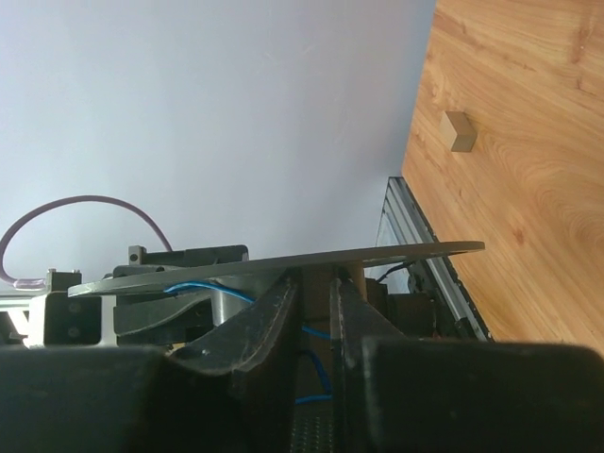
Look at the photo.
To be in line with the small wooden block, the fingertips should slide fifteen centimetres right.
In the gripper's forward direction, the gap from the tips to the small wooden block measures twenty-nine centimetres.
